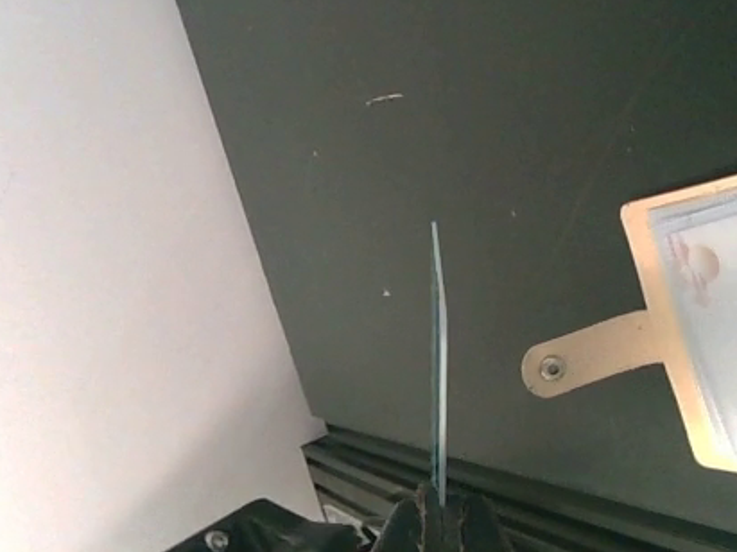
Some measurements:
Question: Give me the depth of point [198, 545]. Give it in cm. Roughly is fine. Leave out the unit.
Answer: 21

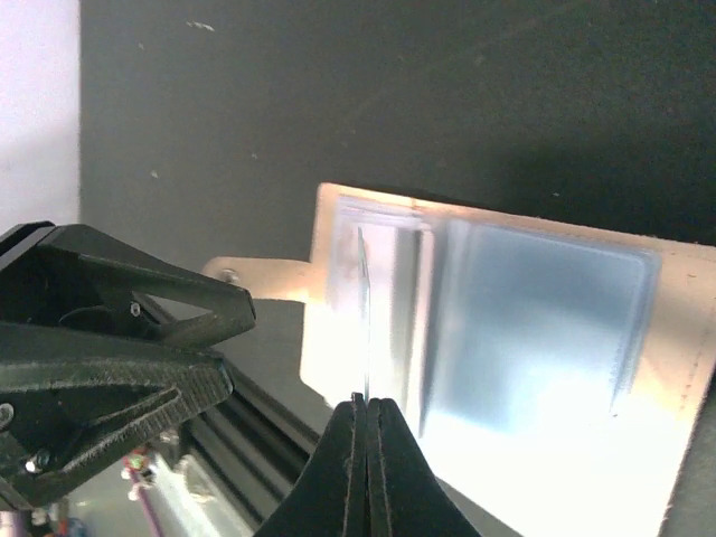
Question: Give me the depth of point [265, 329]. Give it in cm. Roughly is fine. Leave out the unit.
Answer: 26

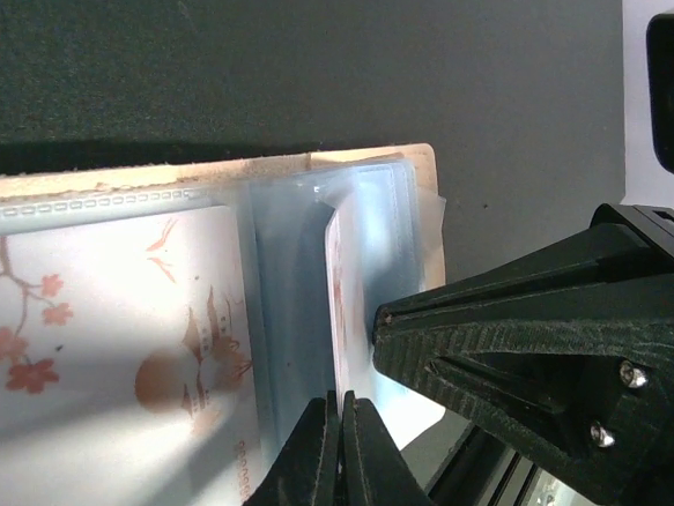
Question: Give me the depth of point [629, 112]. Give it in cm. Roughly is fine. Leave out the unit.
Answer: 52

